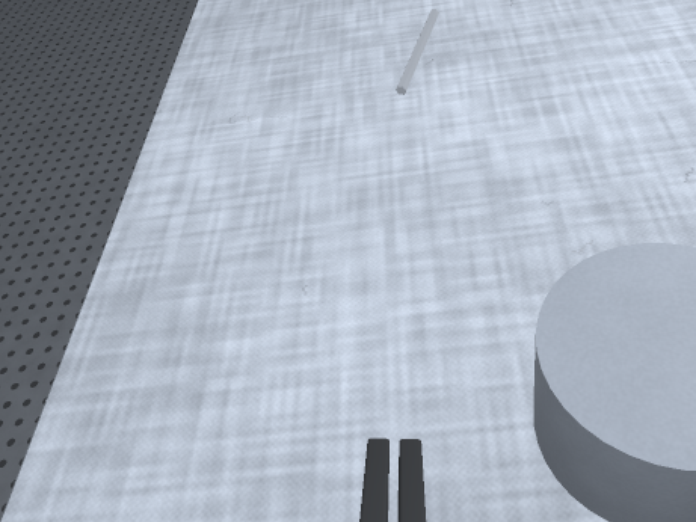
Input: Is the cylinder near (671, 385) nearer the camera than the spot at (5, 83), or is it the reverse? Answer in a sentence.
Output: It's the cylinder near (671, 385).
Input: Is the spot at (277, 67) nearer the camera than the spot at (586, 97), or is it the reverse? Answer in a sentence.
Output: It's the spot at (586, 97).
Input: Is the spot at (569, 14) nearer the camera than the spot at (523, 112), or is it the reverse? Answer in a sentence.
Output: It's the spot at (523, 112).
